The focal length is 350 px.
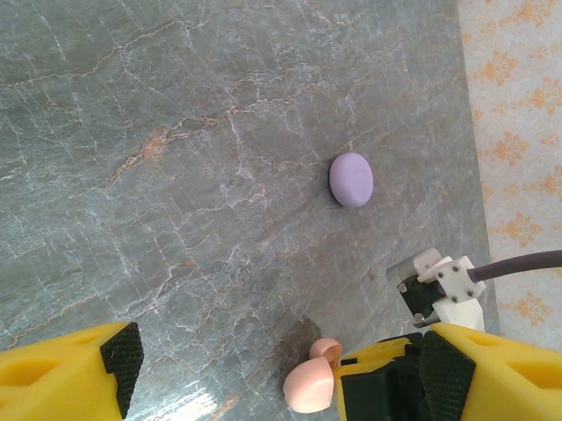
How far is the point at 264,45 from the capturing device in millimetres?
269

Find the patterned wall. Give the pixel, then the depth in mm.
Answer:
(518, 132), 584 mm

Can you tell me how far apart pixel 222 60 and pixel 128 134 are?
90mm

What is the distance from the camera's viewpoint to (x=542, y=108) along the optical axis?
1.830 ft

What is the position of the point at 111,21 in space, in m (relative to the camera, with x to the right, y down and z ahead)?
(-0.092, -0.107, 0.192)

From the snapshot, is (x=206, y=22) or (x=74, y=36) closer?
(x=74, y=36)

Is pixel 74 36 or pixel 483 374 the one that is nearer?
pixel 483 374

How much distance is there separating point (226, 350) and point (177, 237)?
0.267 ft

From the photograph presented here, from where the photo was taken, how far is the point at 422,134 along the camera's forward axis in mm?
443

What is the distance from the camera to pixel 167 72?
21.1cm

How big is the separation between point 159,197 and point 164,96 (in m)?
0.063

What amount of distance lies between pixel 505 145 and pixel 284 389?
1.926 ft

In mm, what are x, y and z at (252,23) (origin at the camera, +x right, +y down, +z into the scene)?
(-19, -144, 262)

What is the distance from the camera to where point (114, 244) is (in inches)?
7.22

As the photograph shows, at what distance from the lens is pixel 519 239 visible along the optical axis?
603 millimetres

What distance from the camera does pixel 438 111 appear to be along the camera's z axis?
483 mm

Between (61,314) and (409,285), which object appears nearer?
(61,314)

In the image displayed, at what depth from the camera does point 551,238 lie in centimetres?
57.0

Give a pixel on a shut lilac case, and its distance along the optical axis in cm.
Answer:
[351, 180], 29.7 cm
